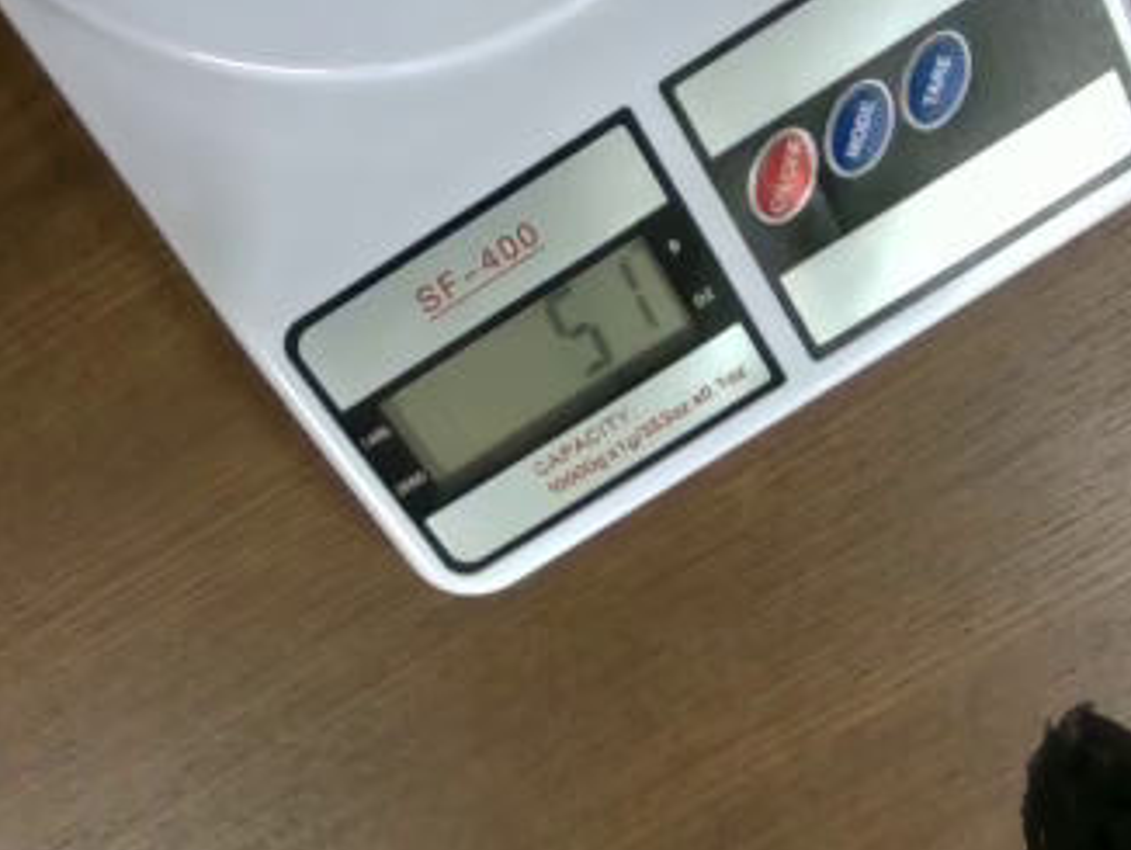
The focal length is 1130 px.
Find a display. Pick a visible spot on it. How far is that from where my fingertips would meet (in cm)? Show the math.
Where the fingertips would meet: at (511, 766), depth ≈ 9.5 cm
Display: at (546, 362), depth ≈ 19.2 cm
Forward = object depth − fingertip depth = 19.2 − 9.5 = 9.7 cm
Right of the fingertips ≈ 0.5 cm
Down from the fingertips ≈ -3.5 cm
Total distance = √(forward² + right² + down²) = √(9.7² + 0.5² + (-3.5)²) = 10.3 cm
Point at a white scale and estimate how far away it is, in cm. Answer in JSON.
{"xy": [594, 126], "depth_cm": 18.1}
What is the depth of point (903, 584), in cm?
22.3
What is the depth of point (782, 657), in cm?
22.5
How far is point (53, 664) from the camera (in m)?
0.221
